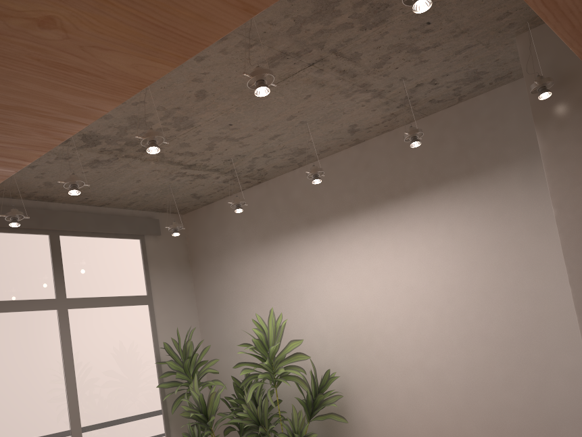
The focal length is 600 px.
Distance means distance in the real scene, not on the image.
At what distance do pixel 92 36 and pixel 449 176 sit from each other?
3.66 metres

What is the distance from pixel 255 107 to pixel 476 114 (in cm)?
173

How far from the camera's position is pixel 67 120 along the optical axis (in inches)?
81.0

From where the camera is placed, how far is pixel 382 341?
504 cm

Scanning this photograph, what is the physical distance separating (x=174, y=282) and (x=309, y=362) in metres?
1.80

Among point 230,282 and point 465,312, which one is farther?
point 230,282

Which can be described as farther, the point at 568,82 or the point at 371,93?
the point at 371,93

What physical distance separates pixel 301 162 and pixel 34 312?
2.73 meters

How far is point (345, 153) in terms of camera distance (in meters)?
5.43

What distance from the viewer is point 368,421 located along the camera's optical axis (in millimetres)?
5068

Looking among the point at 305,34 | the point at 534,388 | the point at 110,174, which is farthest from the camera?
the point at 110,174

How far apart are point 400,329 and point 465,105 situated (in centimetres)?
185

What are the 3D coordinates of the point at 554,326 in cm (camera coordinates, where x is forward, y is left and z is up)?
(421, -185, -76)

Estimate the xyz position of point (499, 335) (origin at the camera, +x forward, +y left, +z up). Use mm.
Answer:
(4442, -1553, -869)

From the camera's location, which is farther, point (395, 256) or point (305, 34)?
point (395, 256)

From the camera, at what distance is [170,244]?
6.47 m

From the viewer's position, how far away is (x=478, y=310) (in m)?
4.56

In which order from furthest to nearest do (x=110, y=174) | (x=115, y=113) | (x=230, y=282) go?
1. (x=230, y=282)
2. (x=110, y=174)
3. (x=115, y=113)

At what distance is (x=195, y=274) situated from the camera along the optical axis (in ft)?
21.5

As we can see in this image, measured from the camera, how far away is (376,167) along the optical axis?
205 inches

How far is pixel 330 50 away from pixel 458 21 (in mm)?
731

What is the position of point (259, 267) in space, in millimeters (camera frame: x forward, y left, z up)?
(5972, 313, -493)

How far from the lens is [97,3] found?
1471 millimetres
